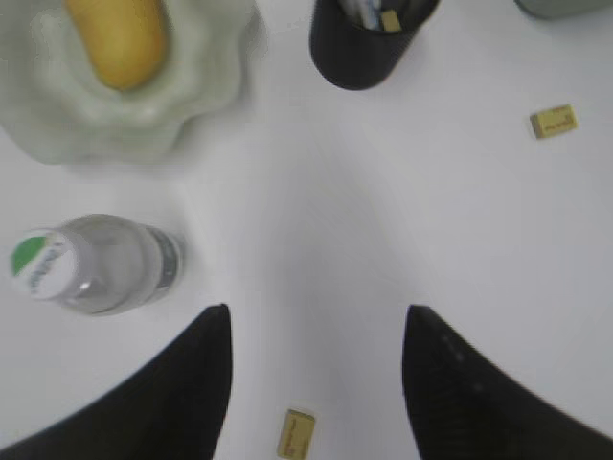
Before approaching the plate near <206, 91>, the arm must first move 7.9 centimetres left and 3.4 centimetres up.
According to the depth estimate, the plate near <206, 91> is 35.0 centimetres from the camera.
